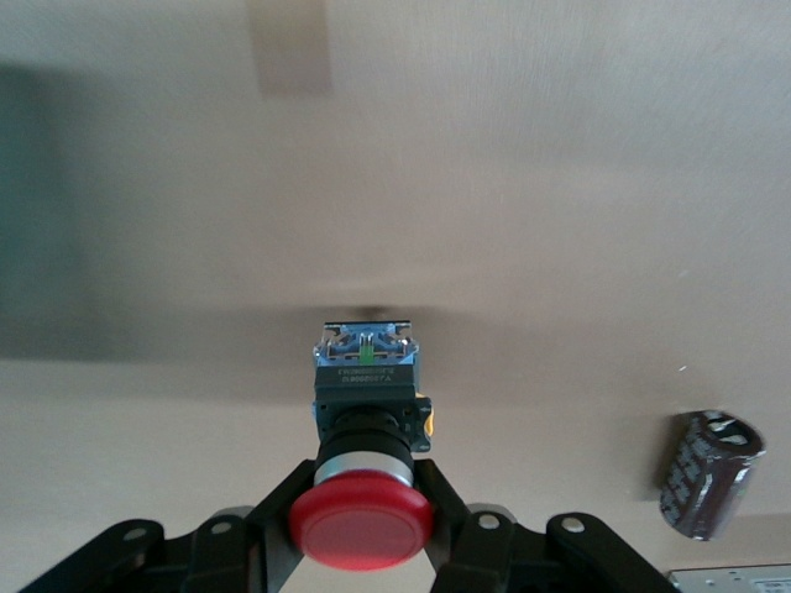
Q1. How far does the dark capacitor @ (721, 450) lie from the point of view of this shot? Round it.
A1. Around 8 in.

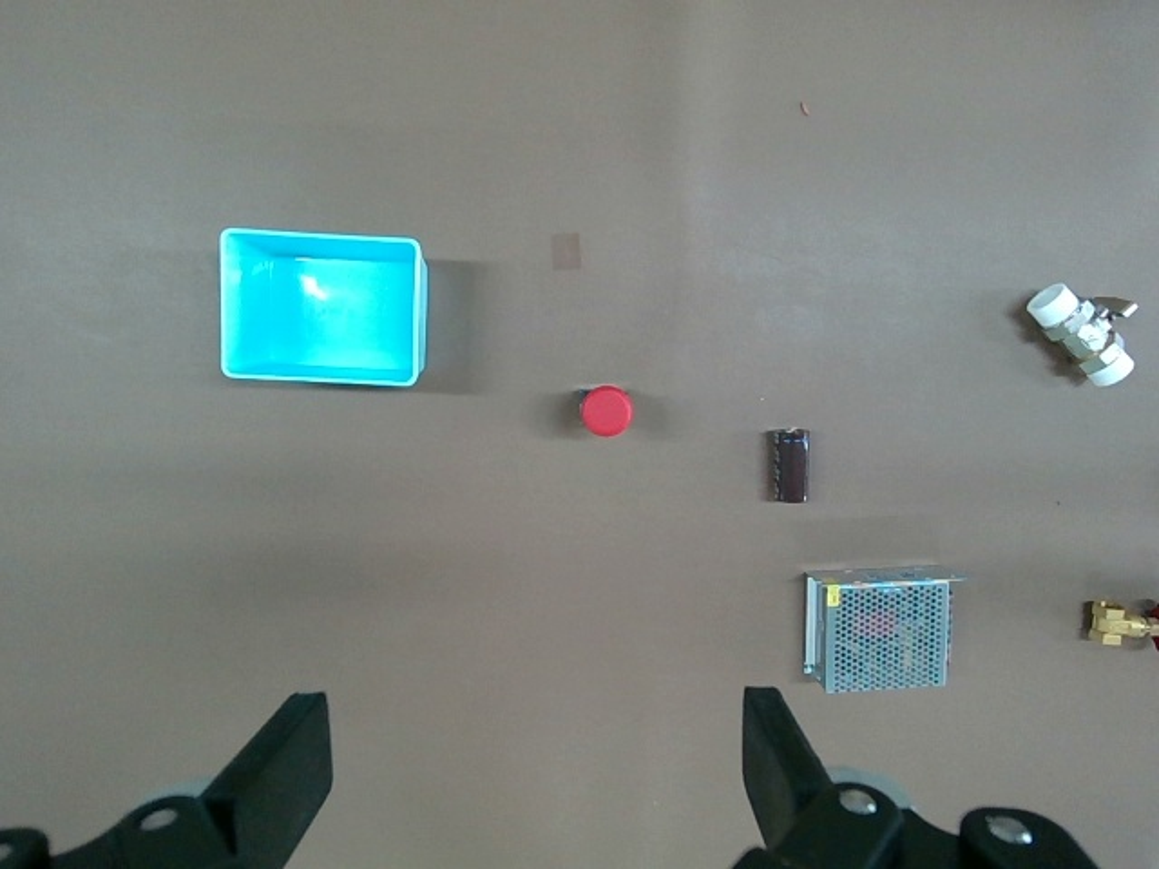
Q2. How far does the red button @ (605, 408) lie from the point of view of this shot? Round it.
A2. Around 21 in.

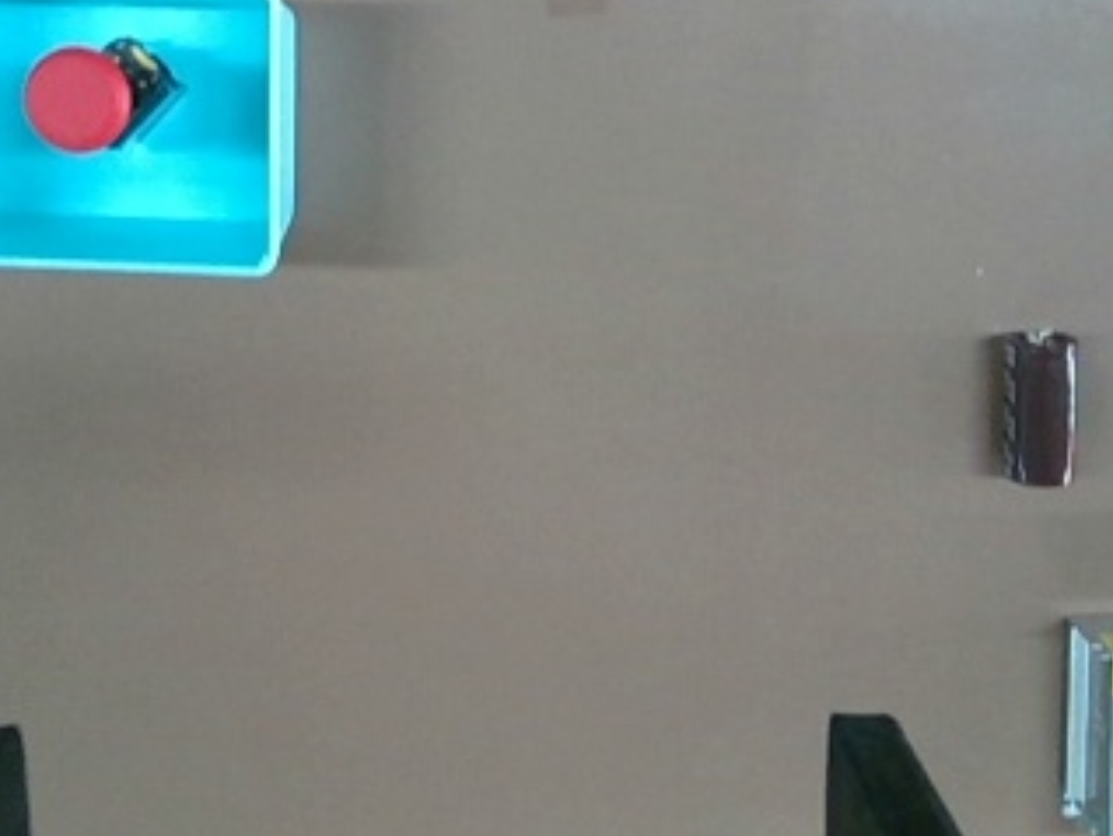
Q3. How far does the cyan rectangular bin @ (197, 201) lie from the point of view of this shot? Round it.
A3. Around 23 in.

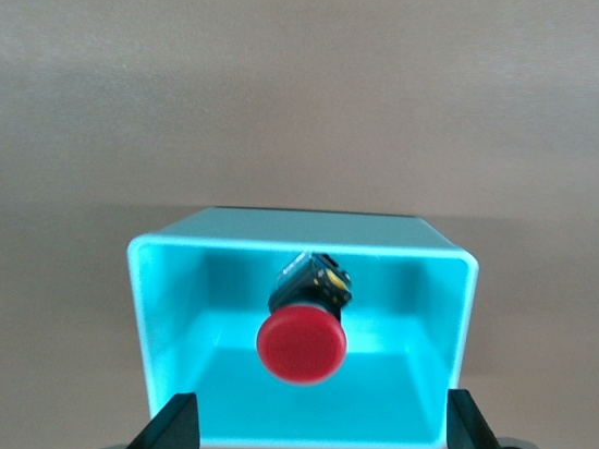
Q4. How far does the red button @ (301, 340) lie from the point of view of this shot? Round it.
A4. Around 7 in.

